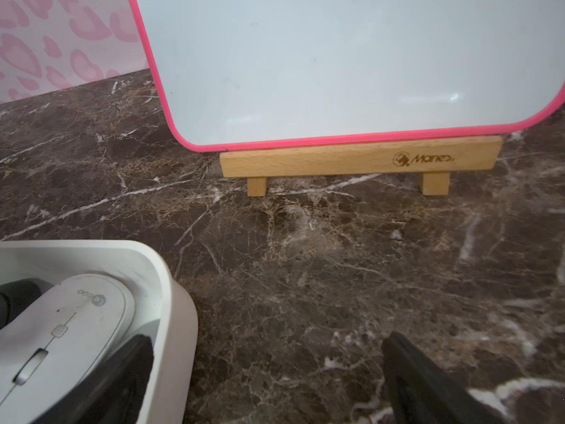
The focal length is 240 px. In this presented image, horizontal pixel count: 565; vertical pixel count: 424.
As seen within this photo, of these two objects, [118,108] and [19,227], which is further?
[118,108]

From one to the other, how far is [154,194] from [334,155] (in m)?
0.21

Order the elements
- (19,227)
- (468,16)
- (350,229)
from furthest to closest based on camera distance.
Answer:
(19,227), (350,229), (468,16)

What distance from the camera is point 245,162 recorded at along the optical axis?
0.623 ft

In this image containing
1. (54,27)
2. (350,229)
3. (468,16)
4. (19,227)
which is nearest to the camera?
(468,16)

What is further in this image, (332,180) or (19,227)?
(19,227)

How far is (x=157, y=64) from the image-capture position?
0.18 meters

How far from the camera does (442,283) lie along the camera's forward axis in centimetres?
18.1

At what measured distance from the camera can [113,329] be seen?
0.506ft

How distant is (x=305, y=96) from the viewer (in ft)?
0.58

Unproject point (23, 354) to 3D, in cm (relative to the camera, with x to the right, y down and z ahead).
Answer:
(-16.5, 8.5, 13.7)

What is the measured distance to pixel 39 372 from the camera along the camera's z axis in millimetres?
133

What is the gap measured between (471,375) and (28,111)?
2.387ft

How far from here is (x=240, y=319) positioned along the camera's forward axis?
0.18m

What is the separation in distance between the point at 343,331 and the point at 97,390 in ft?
0.49

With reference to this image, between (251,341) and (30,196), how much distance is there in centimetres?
36.3

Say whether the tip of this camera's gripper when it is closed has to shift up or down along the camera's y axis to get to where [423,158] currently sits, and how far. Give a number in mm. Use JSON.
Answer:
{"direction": "up", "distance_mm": 85}

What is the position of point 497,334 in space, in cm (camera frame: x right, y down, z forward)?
(13.6, 7.2, 16.2)

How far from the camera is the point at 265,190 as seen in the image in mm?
235

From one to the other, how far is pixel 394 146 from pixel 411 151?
1.2 centimetres

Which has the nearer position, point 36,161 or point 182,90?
point 182,90

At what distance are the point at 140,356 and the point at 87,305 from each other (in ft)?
0.37

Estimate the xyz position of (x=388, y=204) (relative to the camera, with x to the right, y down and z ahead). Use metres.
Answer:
(0.093, -0.007, 0.218)

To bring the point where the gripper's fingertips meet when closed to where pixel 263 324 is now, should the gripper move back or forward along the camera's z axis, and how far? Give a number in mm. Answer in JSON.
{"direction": "forward", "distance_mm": 86}

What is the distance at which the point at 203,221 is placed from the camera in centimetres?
23.6

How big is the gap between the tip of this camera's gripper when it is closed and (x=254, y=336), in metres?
0.09

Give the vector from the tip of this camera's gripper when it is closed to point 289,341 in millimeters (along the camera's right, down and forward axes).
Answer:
(12, 37, 78)
